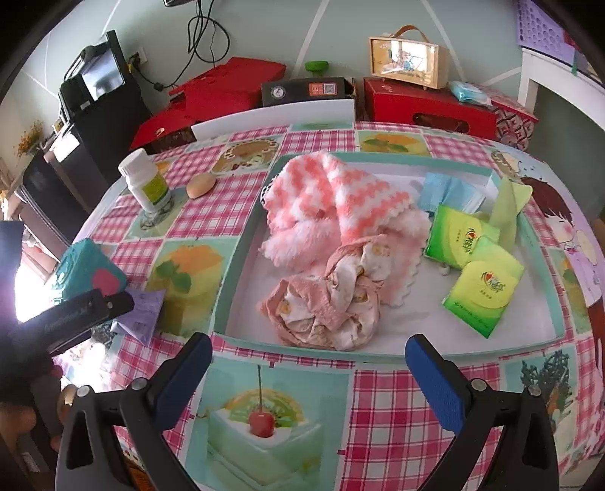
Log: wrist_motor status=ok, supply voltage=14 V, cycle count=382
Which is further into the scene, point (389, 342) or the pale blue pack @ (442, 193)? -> pale blue pack @ (442, 193)
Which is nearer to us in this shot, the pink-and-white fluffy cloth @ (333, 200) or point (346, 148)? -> pink-and-white fluffy cloth @ (333, 200)
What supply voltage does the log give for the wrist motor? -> 14 V
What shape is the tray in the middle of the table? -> Roughly rectangular
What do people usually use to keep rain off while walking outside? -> An umbrella or a raincoat
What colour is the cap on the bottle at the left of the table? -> The bottle's cap is white.
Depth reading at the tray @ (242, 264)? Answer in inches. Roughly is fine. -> 8
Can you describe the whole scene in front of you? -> I'm looking at a table with a patterned cover, where a shallow tray holds a heap of soft fabric items and some small packets. A bottle and a few other small things sit to the left, with boxes and bags along the wall at the back. My gripper's jaws reach in from the bottom of the view.
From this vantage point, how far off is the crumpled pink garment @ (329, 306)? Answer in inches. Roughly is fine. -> 6
